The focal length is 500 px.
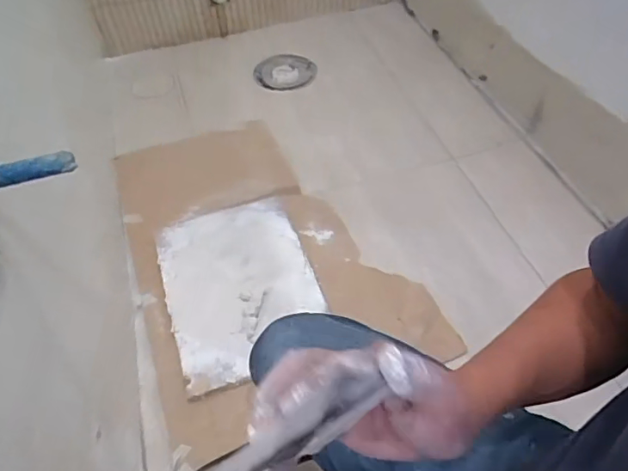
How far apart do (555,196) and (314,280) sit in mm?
562

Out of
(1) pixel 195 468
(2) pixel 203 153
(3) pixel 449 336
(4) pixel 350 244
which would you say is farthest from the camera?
(2) pixel 203 153

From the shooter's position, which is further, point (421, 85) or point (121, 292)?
point (421, 85)

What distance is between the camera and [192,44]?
1575 millimetres

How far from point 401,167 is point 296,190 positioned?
0.947ft

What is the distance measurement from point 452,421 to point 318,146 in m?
1.034

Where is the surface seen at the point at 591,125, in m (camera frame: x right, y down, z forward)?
(0.629, -0.251, 1.142)

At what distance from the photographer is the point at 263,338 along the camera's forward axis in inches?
27.51

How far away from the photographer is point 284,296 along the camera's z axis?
96.6cm

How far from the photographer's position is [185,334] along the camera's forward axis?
920 mm

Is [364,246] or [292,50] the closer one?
[364,246]

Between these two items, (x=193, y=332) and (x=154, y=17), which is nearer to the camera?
(x=193, y=332)

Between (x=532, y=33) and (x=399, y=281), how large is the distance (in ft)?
1.859

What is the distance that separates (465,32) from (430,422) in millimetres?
1229

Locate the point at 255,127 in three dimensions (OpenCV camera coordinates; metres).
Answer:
(-0.146, -0.268, 1.248)

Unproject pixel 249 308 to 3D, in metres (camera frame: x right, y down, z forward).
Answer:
(-0.118, 0.136, 0.930)

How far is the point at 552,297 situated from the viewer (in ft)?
1.448

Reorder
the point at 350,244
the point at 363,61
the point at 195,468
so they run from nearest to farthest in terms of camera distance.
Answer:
the point at 195,468
the point at 350,244
the point at 363,61

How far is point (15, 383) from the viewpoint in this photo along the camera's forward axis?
0.487 meters

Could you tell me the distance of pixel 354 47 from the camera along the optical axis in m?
1.430

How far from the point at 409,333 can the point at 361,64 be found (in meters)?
0.812

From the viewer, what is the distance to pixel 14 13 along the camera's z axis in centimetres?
133.5

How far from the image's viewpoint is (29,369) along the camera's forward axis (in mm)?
525
